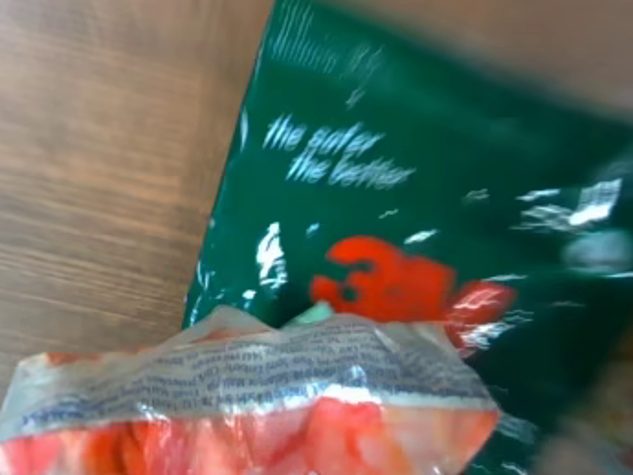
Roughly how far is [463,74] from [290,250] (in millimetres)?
75

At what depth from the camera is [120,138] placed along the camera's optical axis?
0.19 meters

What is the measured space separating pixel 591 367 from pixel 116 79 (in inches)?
7.32

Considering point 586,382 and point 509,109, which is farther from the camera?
point 586,382

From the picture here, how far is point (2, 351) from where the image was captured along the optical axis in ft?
0.67

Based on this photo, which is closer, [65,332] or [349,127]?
[349,127]

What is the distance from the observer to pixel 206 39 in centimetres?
18.5

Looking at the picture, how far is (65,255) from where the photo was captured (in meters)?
0.20

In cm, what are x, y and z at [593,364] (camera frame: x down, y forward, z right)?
(4.4, 21.3, 9.5)

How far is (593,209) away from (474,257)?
0.136 feet

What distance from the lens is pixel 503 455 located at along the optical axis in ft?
0.71

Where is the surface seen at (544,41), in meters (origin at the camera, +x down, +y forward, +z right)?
(-0.062, 0.200, 0.072)

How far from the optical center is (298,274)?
19.3cm

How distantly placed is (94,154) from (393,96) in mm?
96

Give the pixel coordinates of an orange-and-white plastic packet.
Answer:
(246, 457)

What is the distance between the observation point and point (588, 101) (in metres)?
0.21

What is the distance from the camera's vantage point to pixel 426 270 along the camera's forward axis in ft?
0.64

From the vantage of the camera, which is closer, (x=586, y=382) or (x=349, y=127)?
(x=349, y=127)
